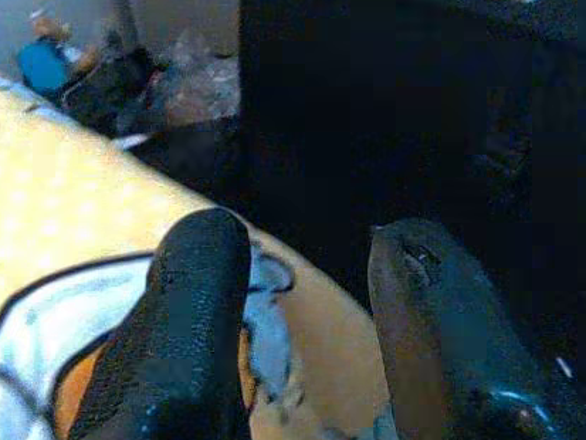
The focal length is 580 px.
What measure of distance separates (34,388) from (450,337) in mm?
296

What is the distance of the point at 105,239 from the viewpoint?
0.37 meters

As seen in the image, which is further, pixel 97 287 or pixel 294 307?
pixel 294 307

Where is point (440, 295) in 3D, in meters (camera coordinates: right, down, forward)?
(0.018, 0.009, 0.072)

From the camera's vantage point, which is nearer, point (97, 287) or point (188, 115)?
point (97, 287)

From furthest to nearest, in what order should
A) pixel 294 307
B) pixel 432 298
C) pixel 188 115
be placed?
1. pixel 188 115
2. pixel 294 307
3. pixel 432 298

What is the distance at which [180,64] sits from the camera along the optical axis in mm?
1185

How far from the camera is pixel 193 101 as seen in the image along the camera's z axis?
3.724 feet

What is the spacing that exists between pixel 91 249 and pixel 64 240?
1.8cm

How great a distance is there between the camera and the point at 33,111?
1.728ft

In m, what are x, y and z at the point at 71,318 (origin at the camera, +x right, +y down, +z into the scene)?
(-0.128, 0.057, 0.330)

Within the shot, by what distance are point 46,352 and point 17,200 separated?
0.400 feet

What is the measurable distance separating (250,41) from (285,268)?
1.759 ft

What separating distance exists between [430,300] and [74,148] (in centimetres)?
43.7

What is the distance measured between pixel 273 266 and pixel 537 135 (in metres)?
0.29

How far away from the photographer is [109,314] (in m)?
0.34

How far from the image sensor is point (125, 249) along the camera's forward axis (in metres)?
0.37

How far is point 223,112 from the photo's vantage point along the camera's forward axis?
110.3cm

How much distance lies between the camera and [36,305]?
328 millimetres

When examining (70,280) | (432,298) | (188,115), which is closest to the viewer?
(432,298)

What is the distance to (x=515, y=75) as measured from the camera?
0.56 metres

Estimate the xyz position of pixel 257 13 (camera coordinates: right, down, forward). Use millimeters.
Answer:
(-54, -309, 853)

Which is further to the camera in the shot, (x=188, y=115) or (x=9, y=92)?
(x=188, y=115)
